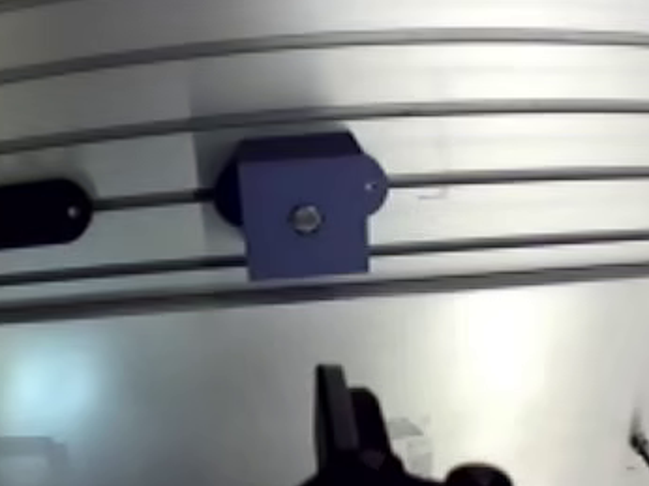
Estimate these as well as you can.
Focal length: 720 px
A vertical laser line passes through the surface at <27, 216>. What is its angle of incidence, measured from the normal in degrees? 13
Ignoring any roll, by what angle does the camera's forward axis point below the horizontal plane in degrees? 72
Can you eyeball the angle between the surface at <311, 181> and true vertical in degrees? 87
